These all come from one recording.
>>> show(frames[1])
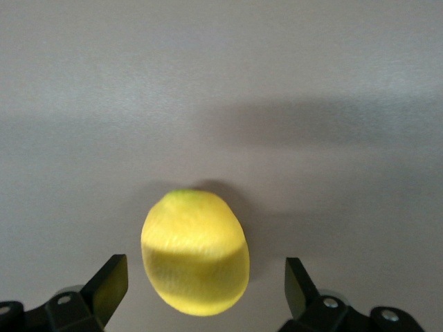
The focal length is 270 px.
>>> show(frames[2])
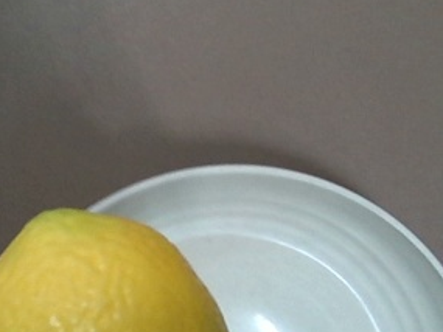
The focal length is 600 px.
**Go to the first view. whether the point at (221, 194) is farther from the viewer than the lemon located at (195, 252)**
Yes.

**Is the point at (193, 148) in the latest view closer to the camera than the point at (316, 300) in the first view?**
No.

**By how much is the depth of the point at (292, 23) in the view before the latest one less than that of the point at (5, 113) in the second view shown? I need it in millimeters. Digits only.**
70

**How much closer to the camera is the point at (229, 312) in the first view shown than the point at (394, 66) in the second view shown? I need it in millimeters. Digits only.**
44

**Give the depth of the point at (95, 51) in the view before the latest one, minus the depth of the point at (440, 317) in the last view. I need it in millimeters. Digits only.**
-68

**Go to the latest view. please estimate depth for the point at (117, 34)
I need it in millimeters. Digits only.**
245

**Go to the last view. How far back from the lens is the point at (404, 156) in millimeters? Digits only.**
263

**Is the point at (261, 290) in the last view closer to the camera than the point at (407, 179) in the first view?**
No.

